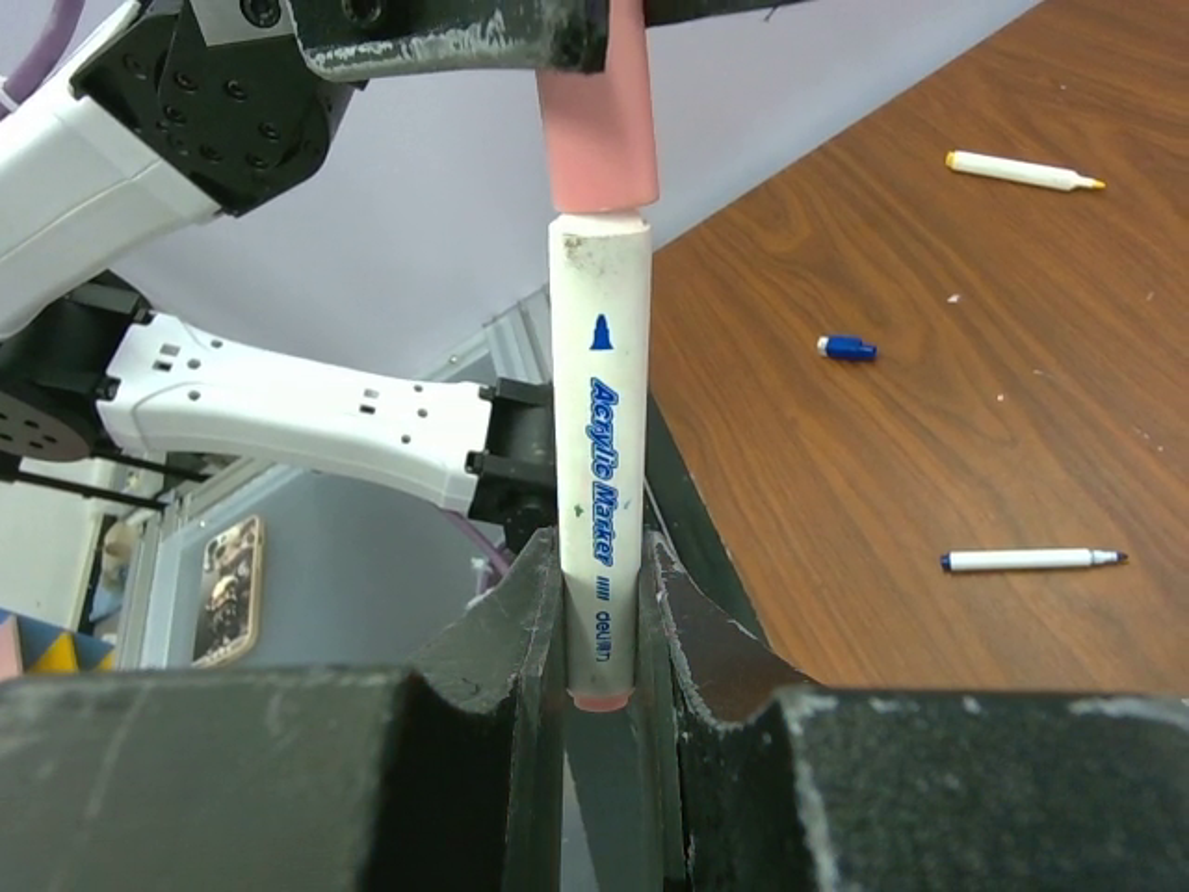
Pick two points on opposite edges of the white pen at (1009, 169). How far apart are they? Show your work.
Real size ~ 11.0 cm
Edges: (946, 159), (1103, 186)
Apparent size = sqrt((1103 - 946)**2 + (186 - 159)**2) = 159 px
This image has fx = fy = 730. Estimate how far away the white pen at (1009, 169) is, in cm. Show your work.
Distance = focal length * real size / apparent size = 730 * 11.0 / 159 = 50.5 cm
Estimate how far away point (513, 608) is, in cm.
9.9
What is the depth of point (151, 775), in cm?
3.1
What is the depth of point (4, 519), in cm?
219.0
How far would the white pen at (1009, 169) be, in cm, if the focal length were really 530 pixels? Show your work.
Distance = focal length * real size / apparent size = 530 * 11.0 / 159 = 36.7 cm
